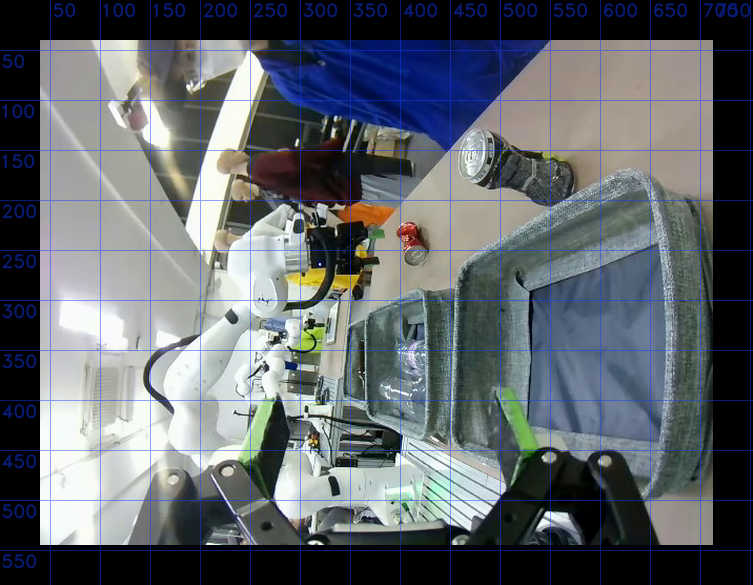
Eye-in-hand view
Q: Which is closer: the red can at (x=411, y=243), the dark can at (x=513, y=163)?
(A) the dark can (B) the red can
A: A
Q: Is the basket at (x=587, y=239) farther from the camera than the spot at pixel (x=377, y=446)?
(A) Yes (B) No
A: B
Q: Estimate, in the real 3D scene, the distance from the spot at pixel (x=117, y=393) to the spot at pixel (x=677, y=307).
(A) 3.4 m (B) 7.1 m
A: A
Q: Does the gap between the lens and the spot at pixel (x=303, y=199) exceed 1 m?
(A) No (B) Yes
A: B
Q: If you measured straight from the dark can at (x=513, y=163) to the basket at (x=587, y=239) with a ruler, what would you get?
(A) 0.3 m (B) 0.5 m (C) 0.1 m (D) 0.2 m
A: C
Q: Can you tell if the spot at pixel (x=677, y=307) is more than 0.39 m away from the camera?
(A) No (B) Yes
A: A
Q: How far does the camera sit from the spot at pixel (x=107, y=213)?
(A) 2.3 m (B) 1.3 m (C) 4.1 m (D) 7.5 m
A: A
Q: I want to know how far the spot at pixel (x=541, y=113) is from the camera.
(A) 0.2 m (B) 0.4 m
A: B
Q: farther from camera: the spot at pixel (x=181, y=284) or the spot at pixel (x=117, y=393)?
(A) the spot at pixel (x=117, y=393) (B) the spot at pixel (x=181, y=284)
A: B
